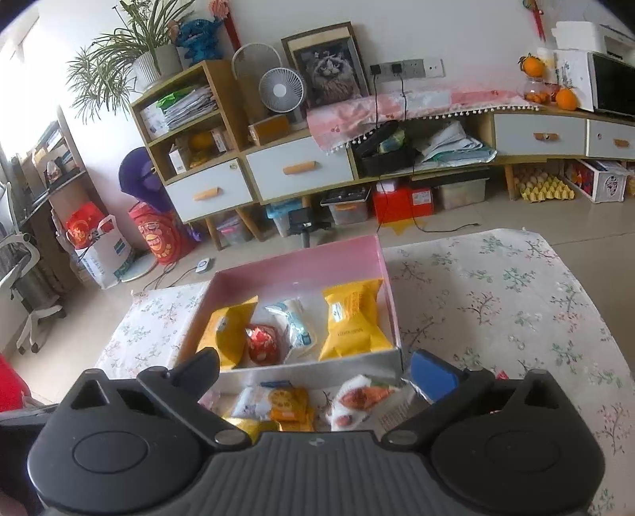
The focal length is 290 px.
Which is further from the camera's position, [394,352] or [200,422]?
[394,352]

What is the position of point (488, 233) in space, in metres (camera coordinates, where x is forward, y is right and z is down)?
(0.403, 0.266, -0.074)

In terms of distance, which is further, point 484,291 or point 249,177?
point 249,177

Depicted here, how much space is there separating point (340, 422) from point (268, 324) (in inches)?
7.49

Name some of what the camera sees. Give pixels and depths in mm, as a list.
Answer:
- table stand white drawer cabinets [298, 171]: 1018 mm

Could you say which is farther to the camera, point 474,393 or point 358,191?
point 358,191

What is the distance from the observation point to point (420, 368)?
0.114 meters

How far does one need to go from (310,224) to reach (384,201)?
0.294m

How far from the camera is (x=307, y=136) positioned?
0.942 metres

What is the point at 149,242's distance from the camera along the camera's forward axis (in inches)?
52.75

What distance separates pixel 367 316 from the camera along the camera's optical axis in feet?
0.934

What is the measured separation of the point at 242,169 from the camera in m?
1.038

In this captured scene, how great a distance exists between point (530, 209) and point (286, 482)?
128.7 centimetres

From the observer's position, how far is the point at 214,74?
828 mm

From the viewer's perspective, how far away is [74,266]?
4.838 feet

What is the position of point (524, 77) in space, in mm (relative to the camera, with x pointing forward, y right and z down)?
(812, 903, -894)

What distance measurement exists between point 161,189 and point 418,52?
1277 millimetres

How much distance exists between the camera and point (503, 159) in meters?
0.876
